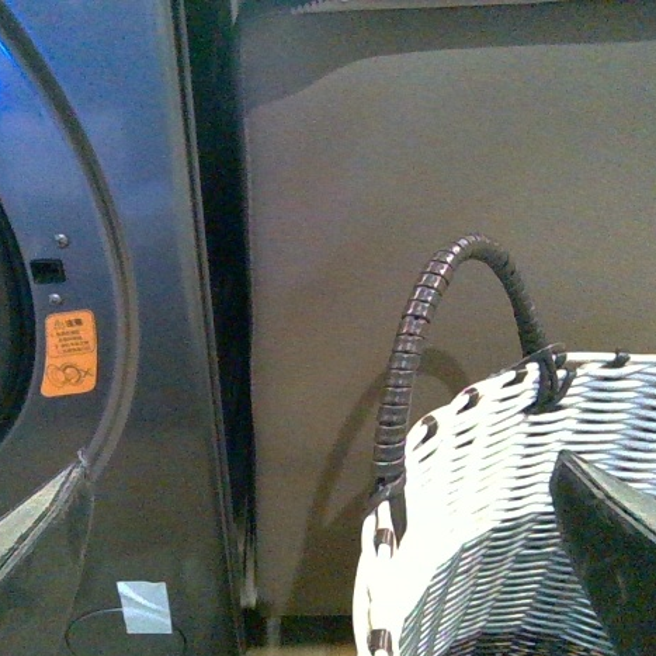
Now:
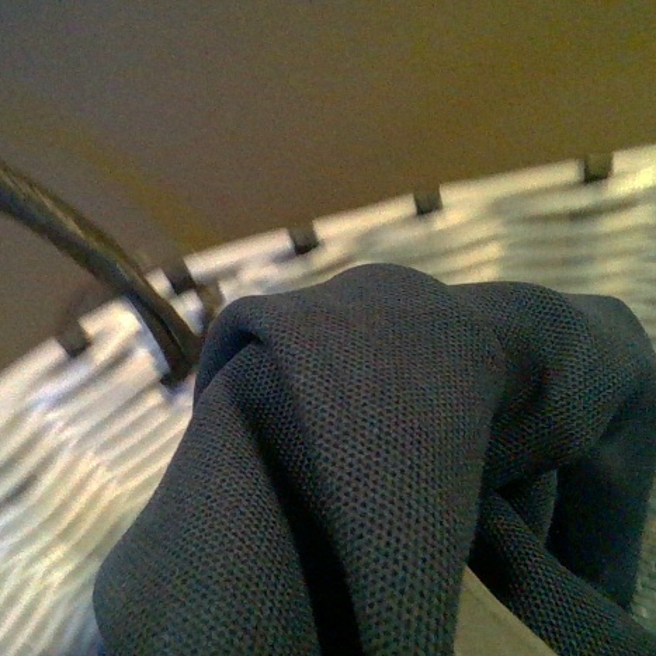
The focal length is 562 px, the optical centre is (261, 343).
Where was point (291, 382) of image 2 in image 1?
moved
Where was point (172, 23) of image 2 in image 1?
[560, 199]
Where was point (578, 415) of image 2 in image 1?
out of view
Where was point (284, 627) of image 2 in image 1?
on the gripper
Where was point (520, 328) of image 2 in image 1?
out of view
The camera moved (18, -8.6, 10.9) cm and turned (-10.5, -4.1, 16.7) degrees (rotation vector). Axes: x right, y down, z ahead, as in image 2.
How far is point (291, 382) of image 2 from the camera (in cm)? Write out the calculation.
Match in image 1: it moved, so can't triangulate
Estimated depth ≈ 6.9 cm
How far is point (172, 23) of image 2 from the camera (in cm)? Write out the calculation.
Match in image 1: (560, 199)
Lens distortion: small
Without the rotation = (560, 199) rotated by (10.5, 4.1, -16.7) degrees = (564, -25)
Shift in x = 564 − 172 = 392 px
Pixels from centre = 564 − 261 = 303 px
Depth = (focal length × move right − pixels from centre × move ahead) ÷ shift = (562 × 18 − 303 × 10.9) ÷ 392 = (10116 − 3302.7) ÷ 392 = 6813.3 ÷ 392 = 17.4 cm
